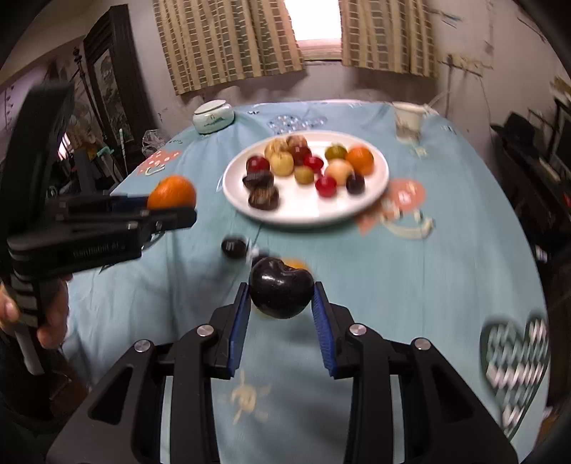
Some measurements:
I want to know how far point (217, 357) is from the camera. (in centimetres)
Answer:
6.3 centimetres
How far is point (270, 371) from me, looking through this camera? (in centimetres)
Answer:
16.5 centimetres
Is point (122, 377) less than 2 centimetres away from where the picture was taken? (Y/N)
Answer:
N
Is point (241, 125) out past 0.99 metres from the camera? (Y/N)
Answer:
N
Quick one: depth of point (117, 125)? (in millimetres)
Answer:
1275 millimetres
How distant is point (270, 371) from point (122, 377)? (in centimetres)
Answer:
14.9 centimetres
